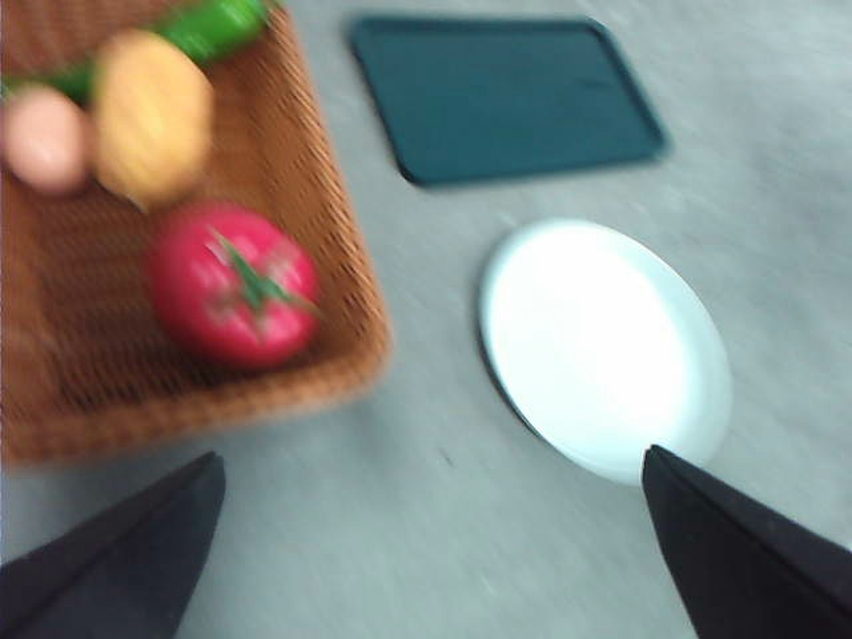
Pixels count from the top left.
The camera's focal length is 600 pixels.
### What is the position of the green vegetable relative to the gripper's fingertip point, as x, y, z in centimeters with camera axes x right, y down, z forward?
(-13.8, -20.8, 24.9)

